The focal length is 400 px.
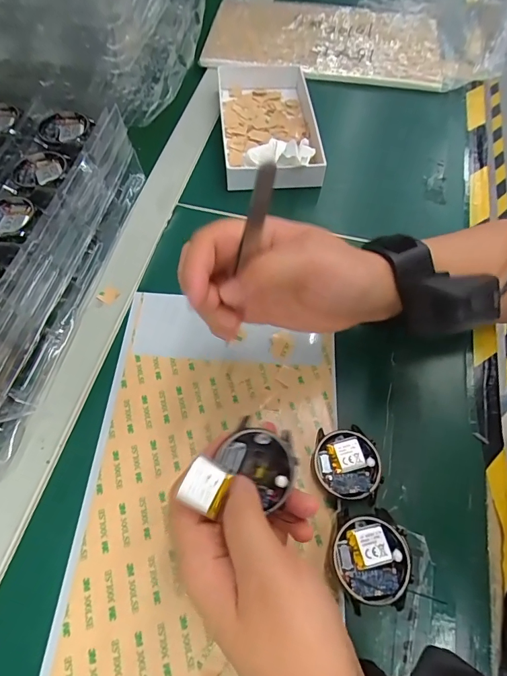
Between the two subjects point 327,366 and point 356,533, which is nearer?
point 356,533

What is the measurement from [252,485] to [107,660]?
0.135 m

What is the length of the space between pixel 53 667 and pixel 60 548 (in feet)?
0.202

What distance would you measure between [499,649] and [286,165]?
38.9 cm

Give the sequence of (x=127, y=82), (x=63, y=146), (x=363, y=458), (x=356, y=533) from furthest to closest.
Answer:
(x=127, y=82) → (x=63, y=146) → (x=363, y=458) → (x=356, y=533)

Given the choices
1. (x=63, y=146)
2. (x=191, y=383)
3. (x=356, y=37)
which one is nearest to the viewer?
(x=191, y=383)

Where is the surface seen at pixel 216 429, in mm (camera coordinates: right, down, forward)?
(-27, 66, 286)

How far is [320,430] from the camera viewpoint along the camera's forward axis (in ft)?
0.926

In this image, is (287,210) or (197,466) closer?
(197,466)

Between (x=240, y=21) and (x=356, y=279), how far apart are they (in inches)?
19.26

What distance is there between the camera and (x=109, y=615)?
0.760 feet

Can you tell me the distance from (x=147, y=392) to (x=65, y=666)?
163 millimetres

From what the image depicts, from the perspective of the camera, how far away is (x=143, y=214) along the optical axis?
37.8cm

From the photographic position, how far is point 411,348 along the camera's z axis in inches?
12.03

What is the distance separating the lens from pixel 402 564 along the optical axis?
23.3 cm

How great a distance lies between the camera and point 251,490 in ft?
0.654

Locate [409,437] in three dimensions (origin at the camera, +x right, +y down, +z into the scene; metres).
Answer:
(0.112, 0.072, 0.284)

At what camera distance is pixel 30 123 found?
0.368m

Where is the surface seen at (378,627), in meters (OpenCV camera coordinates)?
(0.074, 0.171, 0.233)

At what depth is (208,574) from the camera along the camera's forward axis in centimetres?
17.5

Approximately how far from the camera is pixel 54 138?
351mm

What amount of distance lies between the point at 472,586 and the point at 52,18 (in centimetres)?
53.1

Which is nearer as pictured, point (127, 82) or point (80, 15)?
point (80, 15)
